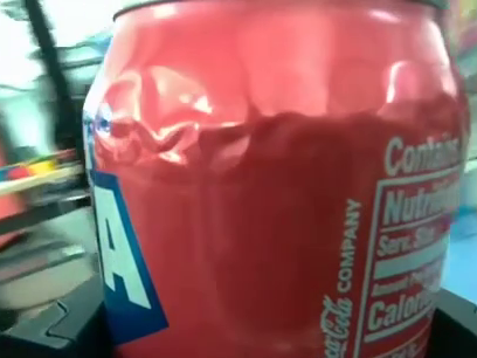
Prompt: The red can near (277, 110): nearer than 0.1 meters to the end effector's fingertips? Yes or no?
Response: Yes

